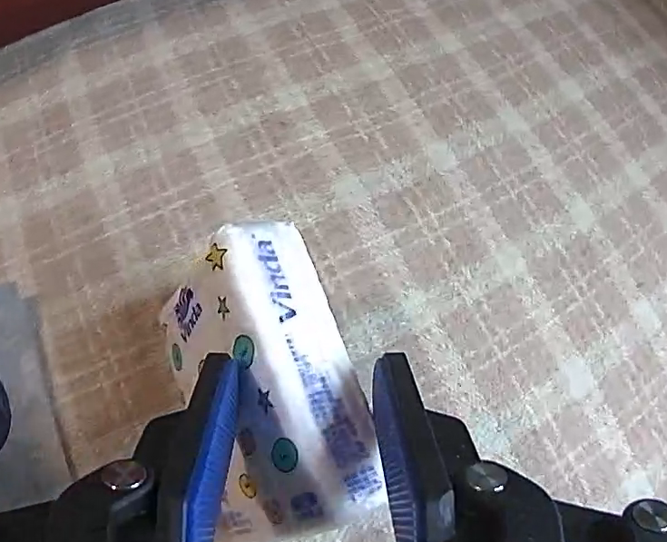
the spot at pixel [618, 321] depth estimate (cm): 19.1
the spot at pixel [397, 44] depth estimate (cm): 23.0
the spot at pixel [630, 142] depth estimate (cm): 22.4
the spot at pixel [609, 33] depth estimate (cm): 25.2
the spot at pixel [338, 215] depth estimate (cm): 19.6
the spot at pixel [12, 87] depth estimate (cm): 20.4
